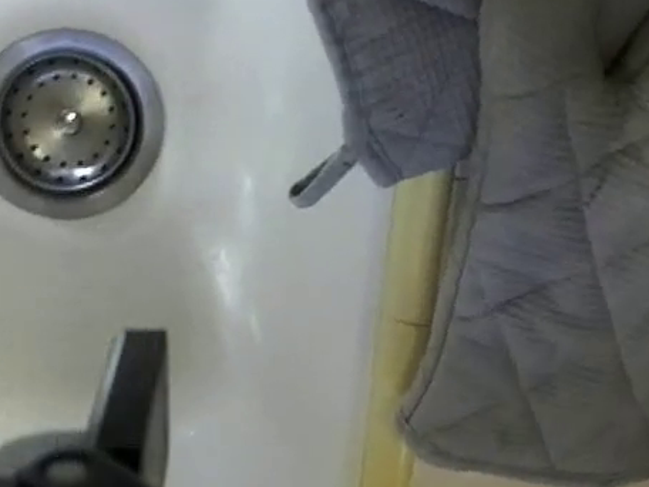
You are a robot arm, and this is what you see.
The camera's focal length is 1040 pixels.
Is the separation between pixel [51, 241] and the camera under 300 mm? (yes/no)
no
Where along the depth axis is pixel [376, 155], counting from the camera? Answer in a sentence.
Relative to the camera, pixel [376, 155] sits at a depth of 421 mm.
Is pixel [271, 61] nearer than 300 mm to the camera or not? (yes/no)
no
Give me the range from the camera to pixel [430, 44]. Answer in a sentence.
The depth of pixel [430, 44] is 406 mm.
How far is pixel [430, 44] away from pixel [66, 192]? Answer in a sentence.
In the real scene, pixel [430, 44] and pixel [66, 192] are separated by 294 mm, point to point.
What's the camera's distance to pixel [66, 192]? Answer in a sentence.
Pixel [66, 192] lies at roughly 620 mm from the camera.
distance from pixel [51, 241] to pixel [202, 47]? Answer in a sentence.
The distance from pixel [51, 241] to pixel [202, 47] is 149 mm.
